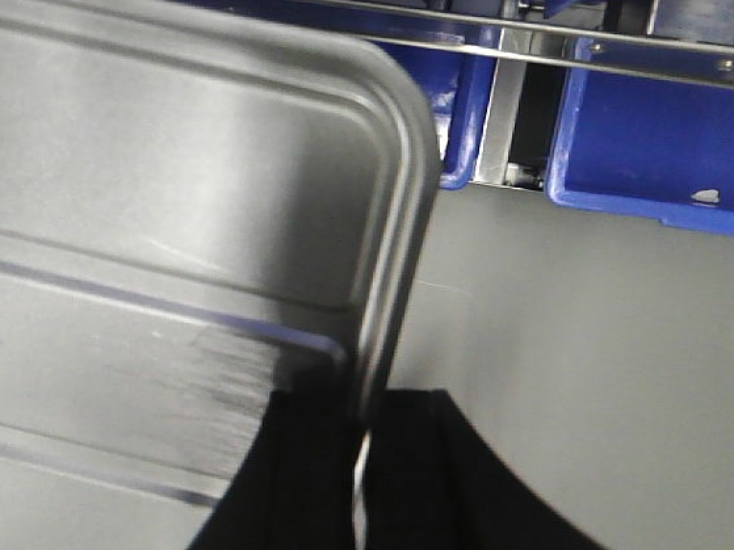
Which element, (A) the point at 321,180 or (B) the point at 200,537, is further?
(A) the point at 321,180

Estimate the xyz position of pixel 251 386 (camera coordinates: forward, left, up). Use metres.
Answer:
(0.122, 0.022, -0.021)

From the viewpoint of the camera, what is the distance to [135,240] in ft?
0.380

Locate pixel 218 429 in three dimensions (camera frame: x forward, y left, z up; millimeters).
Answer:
(126, 29, -30)

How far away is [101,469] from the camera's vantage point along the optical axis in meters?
0.132

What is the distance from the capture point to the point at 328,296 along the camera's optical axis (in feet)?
0.385

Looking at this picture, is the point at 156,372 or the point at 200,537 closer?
the point at 200,537

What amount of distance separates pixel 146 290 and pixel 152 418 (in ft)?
0.087

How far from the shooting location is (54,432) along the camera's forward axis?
0.130m

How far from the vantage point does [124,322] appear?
0.120 meters

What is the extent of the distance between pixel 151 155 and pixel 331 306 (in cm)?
4.2

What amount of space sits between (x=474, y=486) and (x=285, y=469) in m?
0.026

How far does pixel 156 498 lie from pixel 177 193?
2.48 inches

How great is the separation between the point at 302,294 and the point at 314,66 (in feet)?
0.130

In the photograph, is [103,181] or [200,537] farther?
[103,181]

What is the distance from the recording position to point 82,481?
13.3cm

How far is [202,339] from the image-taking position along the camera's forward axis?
0.393 feet

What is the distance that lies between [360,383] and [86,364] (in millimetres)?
53

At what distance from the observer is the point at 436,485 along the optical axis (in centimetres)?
8.9

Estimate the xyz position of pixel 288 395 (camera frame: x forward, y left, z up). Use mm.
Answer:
(109, 13, -20)

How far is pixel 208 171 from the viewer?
0.115 meters
